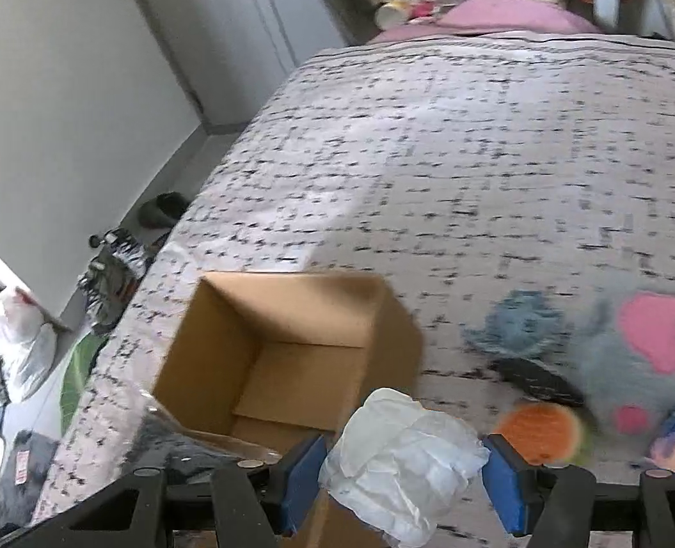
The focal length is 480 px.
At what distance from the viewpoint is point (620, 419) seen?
0.754 ft

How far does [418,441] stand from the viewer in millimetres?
118

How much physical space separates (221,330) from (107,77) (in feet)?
4.591

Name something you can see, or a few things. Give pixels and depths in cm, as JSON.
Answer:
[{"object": "blue knitted toy", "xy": [519, 325], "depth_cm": 30.5}, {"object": "crumpled white bag", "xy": [404, 469], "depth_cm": 11.5}, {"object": "watermelon-slice toy", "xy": [544, 431], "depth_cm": 24.5}, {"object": "open cardboard box", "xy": [288, 348], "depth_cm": 39.1}]

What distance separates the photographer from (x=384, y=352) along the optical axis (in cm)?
27.4

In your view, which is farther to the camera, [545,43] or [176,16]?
[176,16]

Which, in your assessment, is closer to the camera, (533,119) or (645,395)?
(645,395)

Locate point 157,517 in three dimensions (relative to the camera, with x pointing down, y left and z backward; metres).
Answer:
(0.041, 0.033, -0.071)

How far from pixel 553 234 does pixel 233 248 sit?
0.326m

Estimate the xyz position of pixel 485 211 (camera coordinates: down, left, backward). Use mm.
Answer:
(-57, -130, -411)

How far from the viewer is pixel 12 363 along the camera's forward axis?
3.912ft

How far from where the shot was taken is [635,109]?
1.437ft

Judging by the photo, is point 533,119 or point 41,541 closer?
point 41,541

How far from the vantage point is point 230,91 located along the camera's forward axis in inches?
63.45

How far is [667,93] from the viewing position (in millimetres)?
439

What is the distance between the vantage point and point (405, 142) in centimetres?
53.1

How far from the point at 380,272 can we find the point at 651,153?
0.294 meters

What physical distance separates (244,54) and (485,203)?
132.4 cm
